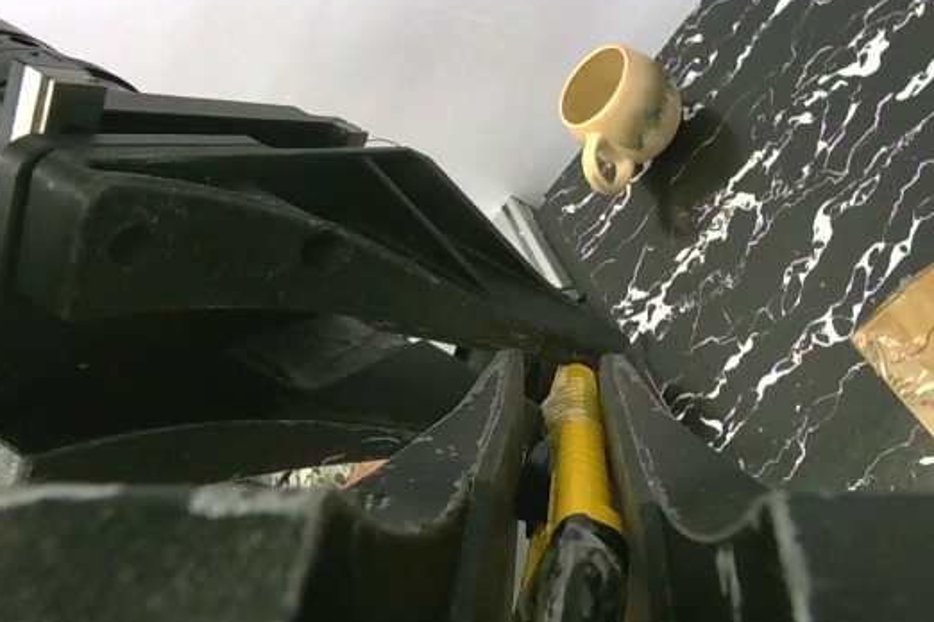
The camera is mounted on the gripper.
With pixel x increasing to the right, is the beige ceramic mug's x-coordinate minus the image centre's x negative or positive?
positive
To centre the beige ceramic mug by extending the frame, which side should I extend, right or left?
right
